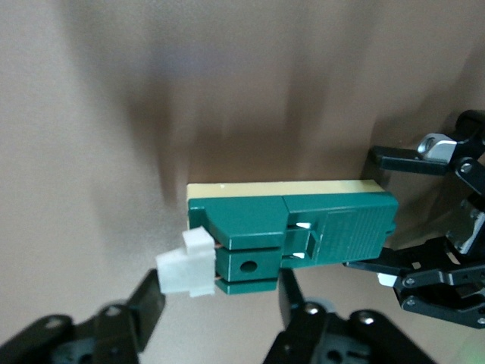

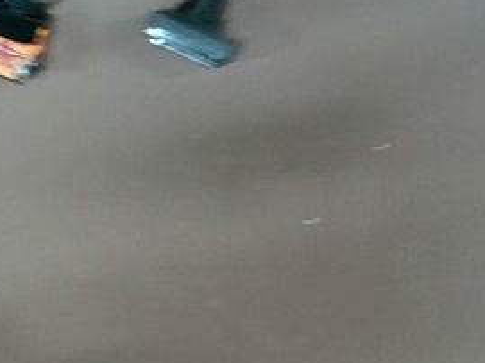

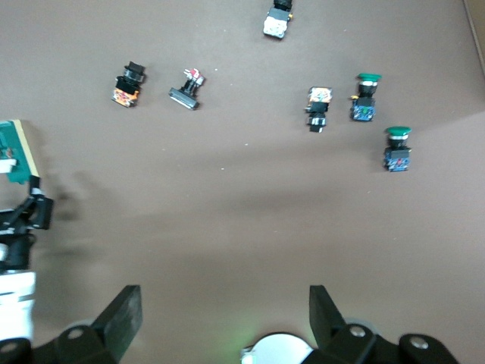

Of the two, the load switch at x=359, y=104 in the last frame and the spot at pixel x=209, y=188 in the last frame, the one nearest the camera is the load switch at x=359, y=104 in the last frame.
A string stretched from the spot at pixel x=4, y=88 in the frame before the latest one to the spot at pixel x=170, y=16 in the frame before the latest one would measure 12.6 centimeters.
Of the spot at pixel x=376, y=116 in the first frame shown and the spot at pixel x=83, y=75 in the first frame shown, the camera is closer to the spot at pixel x=83, y=75 in the first frame shown.
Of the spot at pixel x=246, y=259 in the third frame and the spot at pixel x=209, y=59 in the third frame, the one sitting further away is the spot at pixel x=246, y=259 in the third frame.
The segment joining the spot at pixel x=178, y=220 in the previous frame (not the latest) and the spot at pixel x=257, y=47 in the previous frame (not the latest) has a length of 13.0 centimeters.
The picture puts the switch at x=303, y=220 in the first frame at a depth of 15.3 centimeters.
